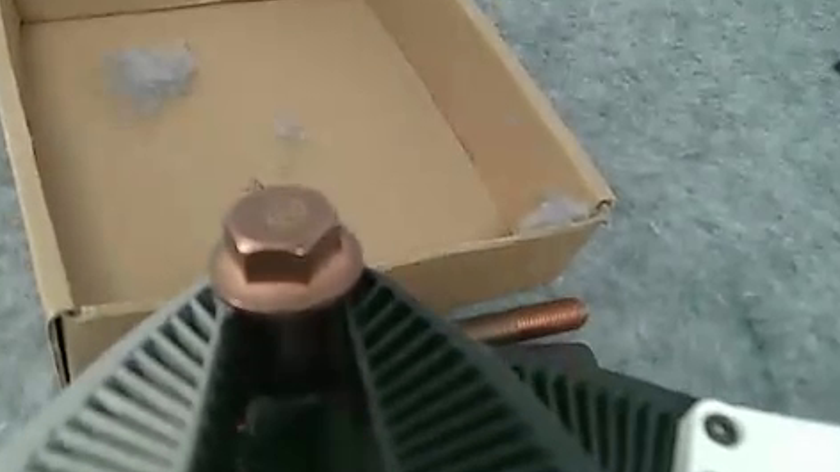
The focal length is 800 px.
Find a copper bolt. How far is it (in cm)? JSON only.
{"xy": [285, 259], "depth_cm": 10.2}
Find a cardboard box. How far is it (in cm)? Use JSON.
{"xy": [317, 15], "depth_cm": 30.7}
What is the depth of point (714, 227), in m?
0.278
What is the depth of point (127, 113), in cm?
25.5
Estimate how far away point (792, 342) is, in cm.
25.2
